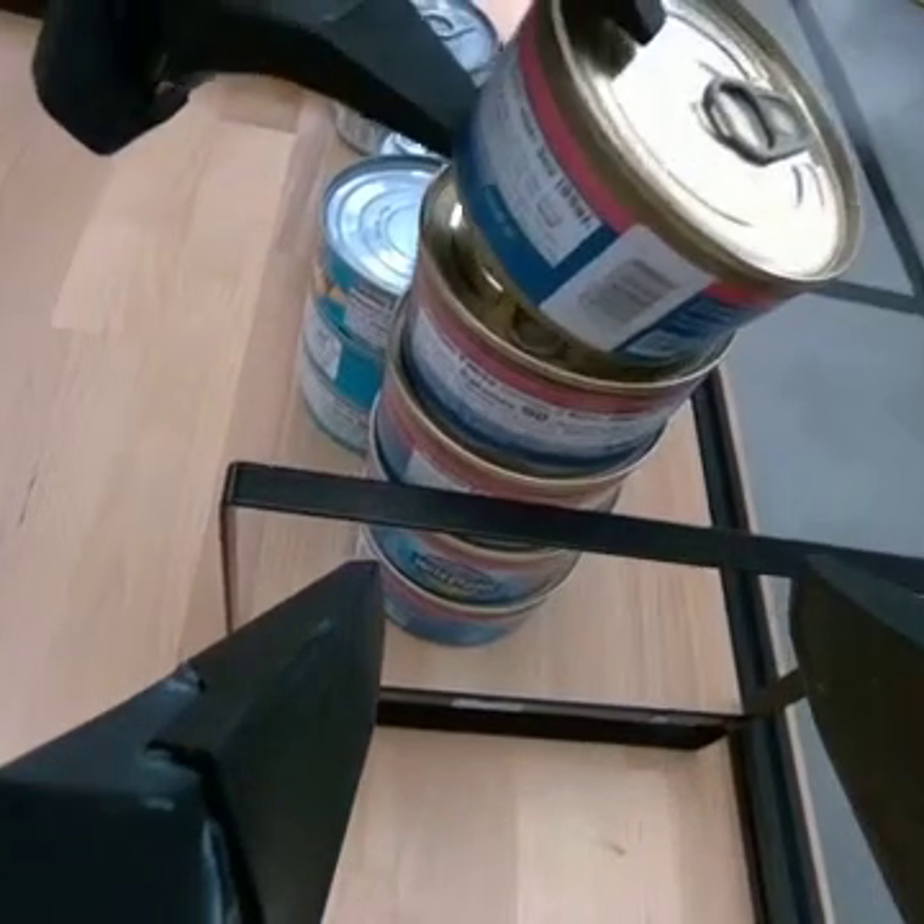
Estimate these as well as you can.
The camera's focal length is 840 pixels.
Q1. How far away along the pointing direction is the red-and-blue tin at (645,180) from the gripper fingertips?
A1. Around 6.1 centimetres forward.

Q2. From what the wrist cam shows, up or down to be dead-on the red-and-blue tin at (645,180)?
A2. Up, as the camera sees it.

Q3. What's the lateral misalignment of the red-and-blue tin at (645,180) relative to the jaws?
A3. Roughly 1.5 centimetres right.

